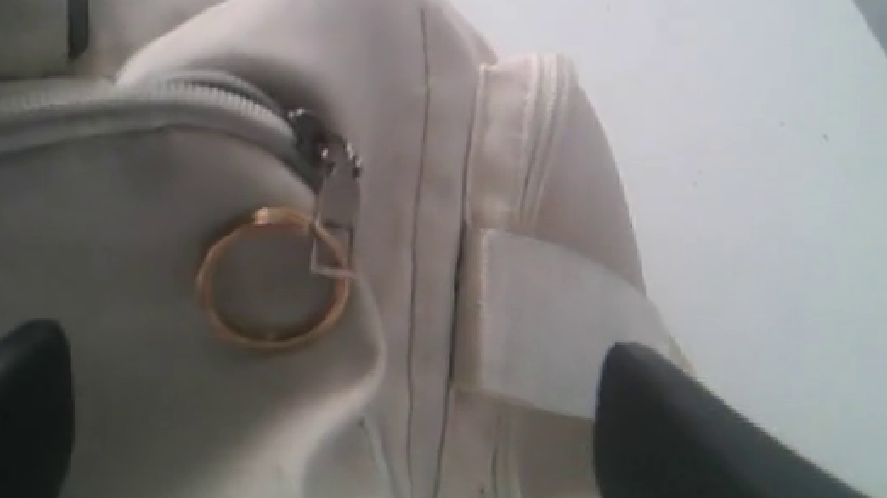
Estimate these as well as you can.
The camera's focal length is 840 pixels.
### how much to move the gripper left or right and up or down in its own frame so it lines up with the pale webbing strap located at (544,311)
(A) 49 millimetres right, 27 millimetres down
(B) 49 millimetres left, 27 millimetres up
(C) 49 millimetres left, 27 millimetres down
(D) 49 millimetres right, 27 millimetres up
(A) 49 millimetres right, 27 millimetres down

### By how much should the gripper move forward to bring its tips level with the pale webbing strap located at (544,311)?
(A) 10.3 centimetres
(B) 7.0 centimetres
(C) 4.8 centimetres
(B) 7.0 centimetres

